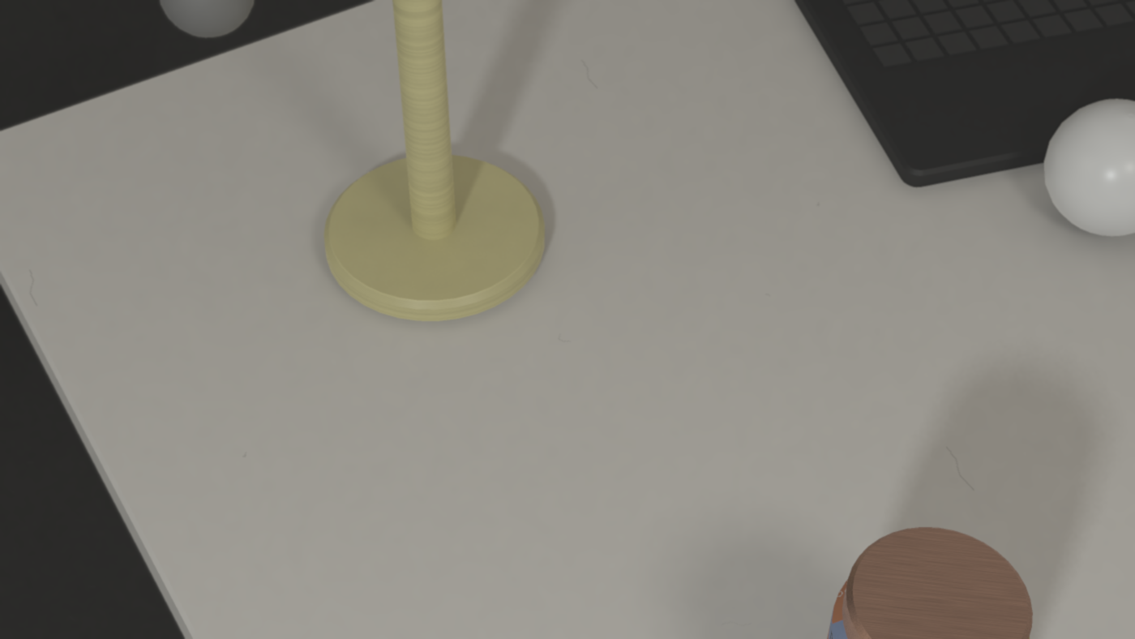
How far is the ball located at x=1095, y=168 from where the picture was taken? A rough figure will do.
~32 inches
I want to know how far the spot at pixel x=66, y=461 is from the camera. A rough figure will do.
~66 inches
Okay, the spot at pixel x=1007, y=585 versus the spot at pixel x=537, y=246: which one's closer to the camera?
the spot at pixel x=1007, y=585
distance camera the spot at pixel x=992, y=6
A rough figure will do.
~38 inches
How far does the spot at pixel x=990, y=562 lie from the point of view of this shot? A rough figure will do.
~24 inches
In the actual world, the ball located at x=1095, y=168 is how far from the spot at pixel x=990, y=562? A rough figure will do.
~11 inches
